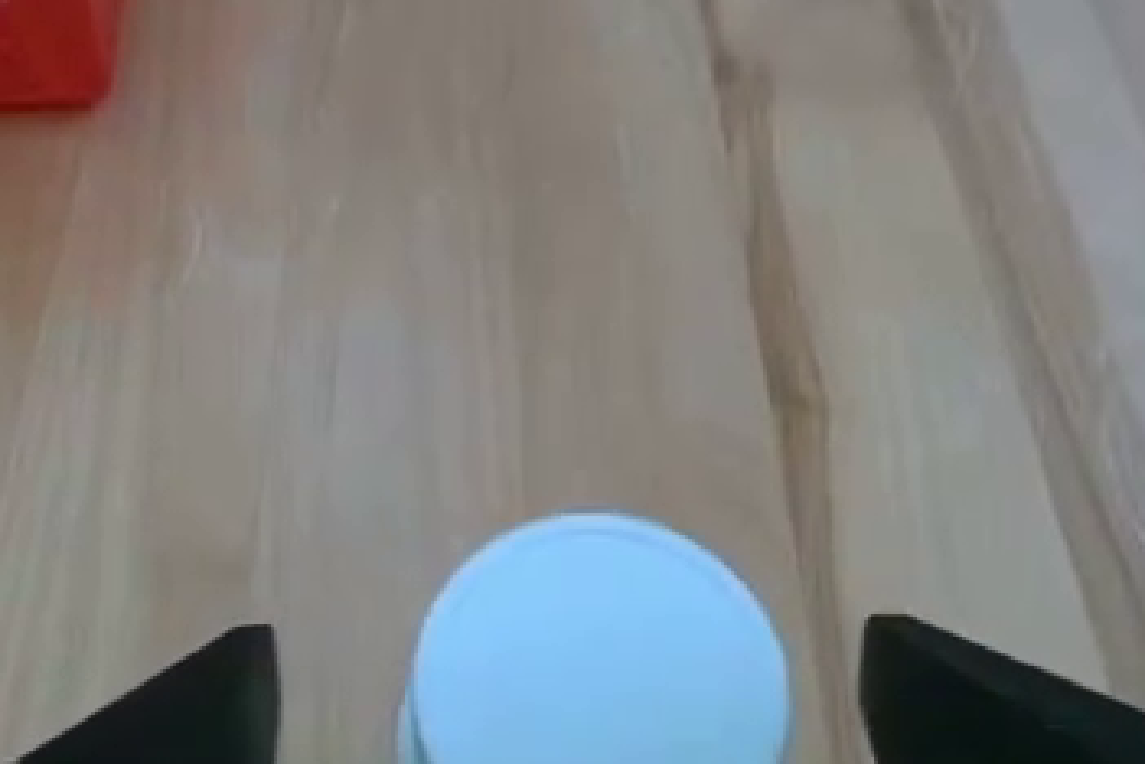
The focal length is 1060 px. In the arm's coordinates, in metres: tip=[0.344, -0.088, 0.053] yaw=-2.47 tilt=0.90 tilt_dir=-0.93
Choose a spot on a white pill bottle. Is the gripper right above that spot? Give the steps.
White pill bottle: pixel (595, 726)
Going straight down, the gripper lands at: (562, 652)
Offset right in the image ≈ 0.002 m
Offset up in the image ≈ -0.010 m
Image right, in the arm's axes = (cos(yaw), sin(yaw)) = (cos(-2.47), sin(-2.47)) = (-0.783, -0.622)
Image up, in the arm's axes = (-sin(yaw), cos(yaw)) = (0.622, -0.783)
Move = offset right · image right + offset up · image up = 0.002 · (-0.783, -0.622) + (-0.010) · (0.622, -0.783) = (-0.008, 0.007) m
Goal = tip + move = (0.344, -0.088) + (-0.008, 0.007) = (0.336, -0.081) m
Length of the move = √((-0.008)² + 0.007²) = 0.011 m
Lined up (within 0.02 m)? 0.011 < 0.02, so yes
